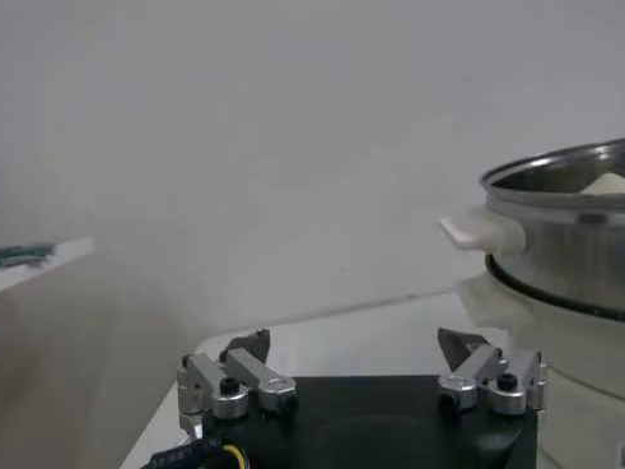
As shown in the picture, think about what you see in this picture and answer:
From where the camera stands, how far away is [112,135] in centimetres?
65.0

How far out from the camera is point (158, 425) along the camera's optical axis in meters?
0.489

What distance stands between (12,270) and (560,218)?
50.4cm

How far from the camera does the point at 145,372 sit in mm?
741

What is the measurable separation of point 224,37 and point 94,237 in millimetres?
373

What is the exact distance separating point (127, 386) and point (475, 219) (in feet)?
2.246

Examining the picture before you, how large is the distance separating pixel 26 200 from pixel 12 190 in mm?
25

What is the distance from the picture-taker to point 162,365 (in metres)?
0.735

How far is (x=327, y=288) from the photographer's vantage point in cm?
69.1

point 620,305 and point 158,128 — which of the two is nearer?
point 620,305

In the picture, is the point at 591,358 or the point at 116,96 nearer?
the point at 591,358

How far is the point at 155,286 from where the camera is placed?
2.306 feet

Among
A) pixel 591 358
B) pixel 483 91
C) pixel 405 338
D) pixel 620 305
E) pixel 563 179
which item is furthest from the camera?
pixel 483 91

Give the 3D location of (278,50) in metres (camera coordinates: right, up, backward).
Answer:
(-0.049, 0.267, -0.611)

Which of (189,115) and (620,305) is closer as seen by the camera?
(620,305)

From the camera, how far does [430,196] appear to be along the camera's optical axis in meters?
0.649

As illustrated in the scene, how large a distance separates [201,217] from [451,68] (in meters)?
0.442

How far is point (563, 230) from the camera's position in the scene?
24.2cm

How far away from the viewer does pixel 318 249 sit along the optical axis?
67.7 centimetres

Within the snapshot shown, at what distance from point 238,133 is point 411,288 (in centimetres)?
37.0

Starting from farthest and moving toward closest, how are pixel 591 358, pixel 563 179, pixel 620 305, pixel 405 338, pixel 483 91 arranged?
pixel 483 91
pixel 405 338
pixel 563 179
pixel 591 358
pixel 620 305

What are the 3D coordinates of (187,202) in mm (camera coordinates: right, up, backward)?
(-195, 51, -668)

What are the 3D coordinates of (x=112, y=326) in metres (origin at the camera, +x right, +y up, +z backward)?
(-0.338, -0.156, -0.722)
